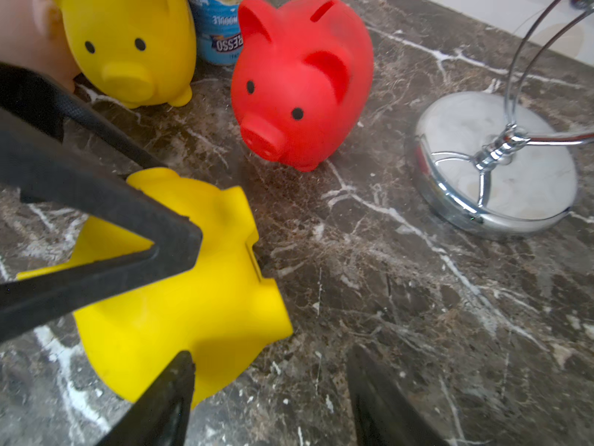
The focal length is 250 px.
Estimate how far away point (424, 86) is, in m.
0.28
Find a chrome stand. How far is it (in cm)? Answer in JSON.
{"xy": [497, 180], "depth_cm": 21.6}
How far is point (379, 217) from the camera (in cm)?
22.3
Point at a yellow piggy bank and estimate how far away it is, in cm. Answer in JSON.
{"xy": [131, 39], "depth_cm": 18.2}
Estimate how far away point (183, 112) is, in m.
0.26
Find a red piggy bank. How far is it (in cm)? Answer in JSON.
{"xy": [302, 79], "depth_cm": 15.3}
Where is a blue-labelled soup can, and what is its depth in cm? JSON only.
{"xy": [220, 41], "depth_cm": 25.9}
